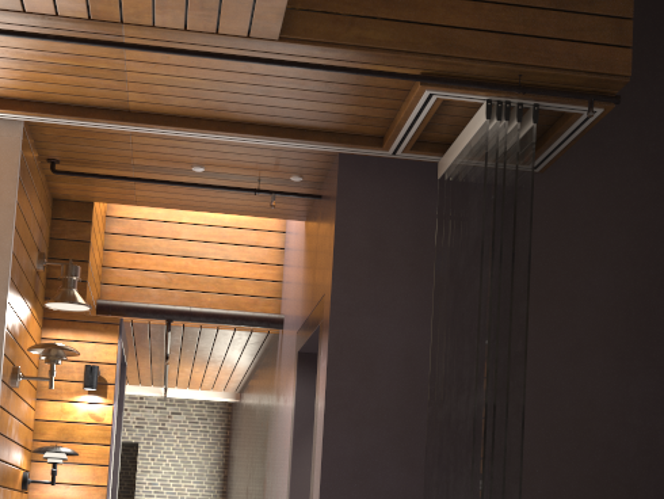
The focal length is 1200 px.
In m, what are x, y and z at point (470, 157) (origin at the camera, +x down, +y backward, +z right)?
(-0.43, -5.86, 0.67)

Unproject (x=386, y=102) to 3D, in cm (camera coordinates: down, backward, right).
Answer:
(-70, -597, 27)

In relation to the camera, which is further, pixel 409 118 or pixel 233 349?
pixel 233 349

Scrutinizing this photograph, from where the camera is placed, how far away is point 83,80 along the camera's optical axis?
233 inches

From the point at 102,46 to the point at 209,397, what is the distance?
30.0 ft

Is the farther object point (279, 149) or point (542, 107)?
point (279, 149)

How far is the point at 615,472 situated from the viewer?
21.5 feet

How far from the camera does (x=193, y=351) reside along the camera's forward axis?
10.7m

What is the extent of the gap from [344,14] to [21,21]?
139cm

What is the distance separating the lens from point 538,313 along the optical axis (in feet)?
22.0

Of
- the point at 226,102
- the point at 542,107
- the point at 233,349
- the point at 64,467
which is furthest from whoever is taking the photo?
the point at 233,349

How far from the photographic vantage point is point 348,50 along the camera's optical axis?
5.39 metres

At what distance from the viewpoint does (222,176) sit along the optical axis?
24.0ft

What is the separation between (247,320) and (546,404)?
3167mm

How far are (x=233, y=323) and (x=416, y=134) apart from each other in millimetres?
3359

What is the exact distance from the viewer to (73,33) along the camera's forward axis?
17.6ft

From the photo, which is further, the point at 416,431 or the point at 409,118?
the point at 416,431

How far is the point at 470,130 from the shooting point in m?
5.90

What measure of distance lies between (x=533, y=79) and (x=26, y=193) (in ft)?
9.37

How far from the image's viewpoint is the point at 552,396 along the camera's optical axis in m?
6.60

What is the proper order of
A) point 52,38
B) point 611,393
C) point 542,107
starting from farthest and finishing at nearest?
point 611,393, point 542,107, point 52,38

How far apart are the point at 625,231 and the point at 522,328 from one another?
1.67 metres

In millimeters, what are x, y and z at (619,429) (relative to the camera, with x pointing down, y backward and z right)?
(995, -6615, 1604)
